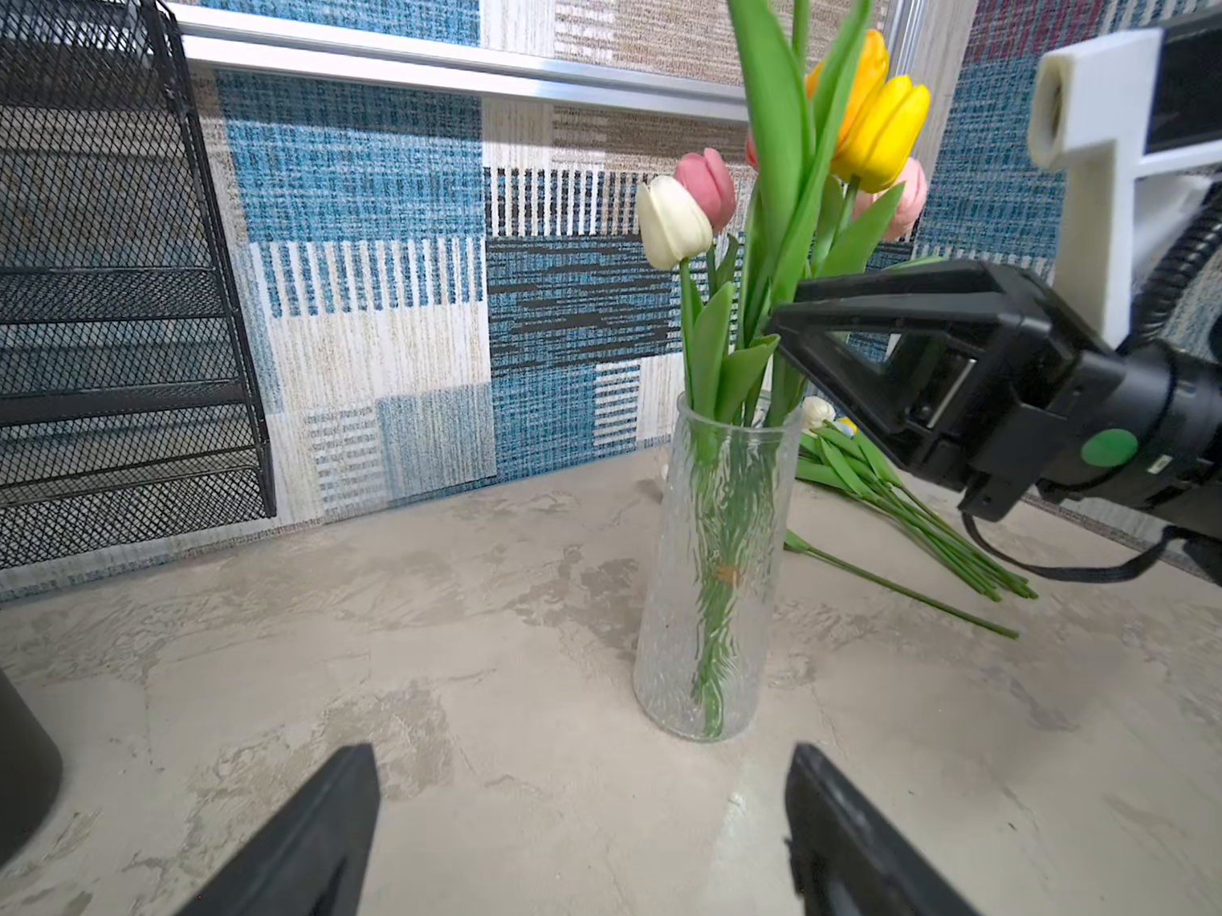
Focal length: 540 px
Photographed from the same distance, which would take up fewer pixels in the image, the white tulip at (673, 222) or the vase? the white tulip
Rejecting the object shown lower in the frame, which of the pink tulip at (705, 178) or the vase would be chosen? the pink tulip
